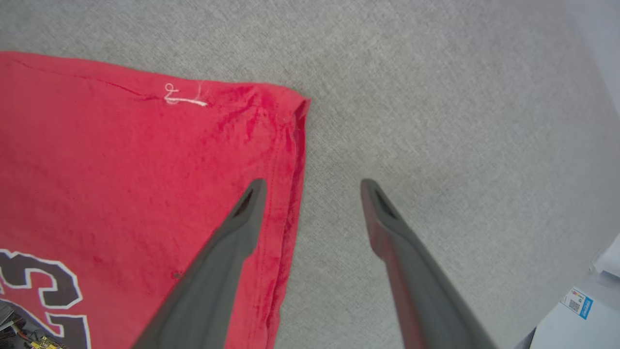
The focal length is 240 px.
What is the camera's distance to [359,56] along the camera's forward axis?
162mm

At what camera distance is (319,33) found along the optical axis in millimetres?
155

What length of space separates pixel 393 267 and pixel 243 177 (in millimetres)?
119

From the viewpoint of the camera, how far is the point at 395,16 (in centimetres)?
16.2

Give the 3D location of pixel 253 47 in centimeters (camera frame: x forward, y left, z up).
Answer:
(15.0, 3.5, 7.8)

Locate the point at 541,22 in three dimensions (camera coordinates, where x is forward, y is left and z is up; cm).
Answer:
(19.1, -19.9, 12.7)

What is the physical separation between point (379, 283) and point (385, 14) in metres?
0.212

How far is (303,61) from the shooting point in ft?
0.514

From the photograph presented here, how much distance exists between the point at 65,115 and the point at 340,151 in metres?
0.180

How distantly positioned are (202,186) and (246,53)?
0.306ft

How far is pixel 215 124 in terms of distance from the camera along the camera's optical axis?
0.512 feet

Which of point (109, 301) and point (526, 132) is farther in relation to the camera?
point (526, 132)

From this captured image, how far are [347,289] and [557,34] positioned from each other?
0.292m

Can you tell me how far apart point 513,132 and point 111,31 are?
306 millimetres

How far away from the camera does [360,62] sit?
163 mm

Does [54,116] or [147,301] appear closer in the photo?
[54,116]

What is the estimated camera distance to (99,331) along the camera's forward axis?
0.175 meters

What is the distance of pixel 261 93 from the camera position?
152mm

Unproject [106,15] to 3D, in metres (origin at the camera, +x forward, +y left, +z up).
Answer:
(0.135, 0.119, 0.092)

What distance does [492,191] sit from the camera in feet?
0.683
